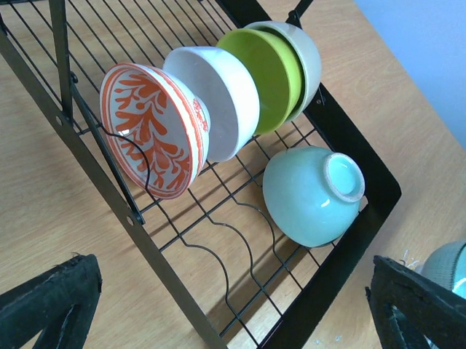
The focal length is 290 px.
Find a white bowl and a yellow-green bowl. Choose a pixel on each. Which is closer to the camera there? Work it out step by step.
White bowl: pixel (223, 101), depth ~ 23.7 cm
Yellow-green bowl: pixel (261, 76), depth ~ 29.0 cm
Depths: 23.7 < 29.0
Answer: white bowl
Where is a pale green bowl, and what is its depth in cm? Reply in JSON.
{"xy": [309, 195], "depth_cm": 28.0}
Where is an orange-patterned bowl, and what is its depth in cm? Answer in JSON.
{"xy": [149, 131], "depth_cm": 28.3}
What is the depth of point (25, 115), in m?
0.263
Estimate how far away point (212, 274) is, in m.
0.283
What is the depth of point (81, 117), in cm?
28.3
